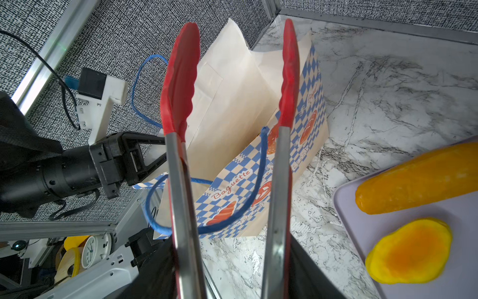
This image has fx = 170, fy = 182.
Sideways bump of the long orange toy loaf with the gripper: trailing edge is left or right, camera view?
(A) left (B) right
A
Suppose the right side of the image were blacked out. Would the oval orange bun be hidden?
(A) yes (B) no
A
